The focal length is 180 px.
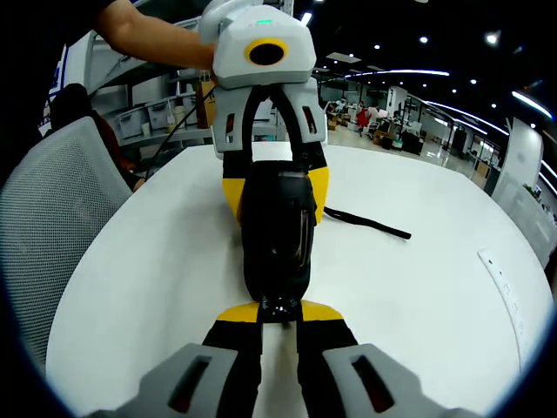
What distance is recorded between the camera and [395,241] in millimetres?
183

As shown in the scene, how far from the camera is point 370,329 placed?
0.346 feet

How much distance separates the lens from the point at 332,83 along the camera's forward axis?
182.44 inches

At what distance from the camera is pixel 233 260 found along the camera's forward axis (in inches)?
6.15

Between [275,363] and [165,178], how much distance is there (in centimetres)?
34.0

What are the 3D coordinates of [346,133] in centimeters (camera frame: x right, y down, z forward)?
(168.0, -210.9, 424.9)

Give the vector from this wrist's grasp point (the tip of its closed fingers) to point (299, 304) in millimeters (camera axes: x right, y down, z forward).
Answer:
(7, -8, -23)

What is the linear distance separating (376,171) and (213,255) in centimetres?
35.5

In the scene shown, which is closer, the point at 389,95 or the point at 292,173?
the point at 292,173

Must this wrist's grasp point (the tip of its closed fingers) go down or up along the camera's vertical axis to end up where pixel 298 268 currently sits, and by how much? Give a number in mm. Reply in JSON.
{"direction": "up", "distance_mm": 31}

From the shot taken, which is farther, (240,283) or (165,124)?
(165,124)

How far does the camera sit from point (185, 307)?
11.4 centimetres

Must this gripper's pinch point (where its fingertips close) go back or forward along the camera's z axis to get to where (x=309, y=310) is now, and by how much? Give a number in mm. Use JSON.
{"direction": "back", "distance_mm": 36}

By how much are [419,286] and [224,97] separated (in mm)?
248

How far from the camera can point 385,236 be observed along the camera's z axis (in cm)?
19.0

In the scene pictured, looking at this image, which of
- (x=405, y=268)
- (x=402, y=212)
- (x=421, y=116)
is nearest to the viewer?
(x=405, y=268)

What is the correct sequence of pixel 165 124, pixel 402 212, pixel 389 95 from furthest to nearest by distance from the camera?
pixel 389 95 > pixel 165 124 > pixel 402 212

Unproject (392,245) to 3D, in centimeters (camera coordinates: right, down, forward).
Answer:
(12.4, 3.4, 17.8)

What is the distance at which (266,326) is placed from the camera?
0.361 ft

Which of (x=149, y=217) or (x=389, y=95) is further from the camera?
(x=389, y=95)

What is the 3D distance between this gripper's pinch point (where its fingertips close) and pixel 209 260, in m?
0.078

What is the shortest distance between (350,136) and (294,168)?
183.57 inches

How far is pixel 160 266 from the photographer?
14.2 cm

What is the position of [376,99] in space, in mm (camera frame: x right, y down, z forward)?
(3043, -3717, 4520)

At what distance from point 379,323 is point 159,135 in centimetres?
123.3

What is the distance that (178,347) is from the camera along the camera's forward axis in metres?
0.086

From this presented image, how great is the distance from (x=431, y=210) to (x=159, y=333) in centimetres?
39.4
